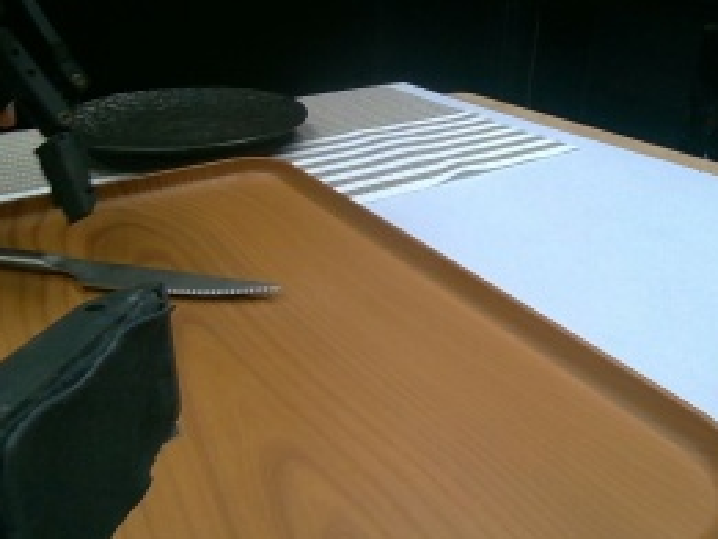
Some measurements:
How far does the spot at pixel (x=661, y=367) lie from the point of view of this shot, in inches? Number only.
9.5

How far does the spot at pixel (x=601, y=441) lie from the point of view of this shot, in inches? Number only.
7.9

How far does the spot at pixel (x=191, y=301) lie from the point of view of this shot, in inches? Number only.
11.3

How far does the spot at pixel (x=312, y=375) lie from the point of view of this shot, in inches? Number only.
9.3

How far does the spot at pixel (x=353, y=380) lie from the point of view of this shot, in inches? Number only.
9.2

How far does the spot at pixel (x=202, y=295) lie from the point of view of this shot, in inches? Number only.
11.5

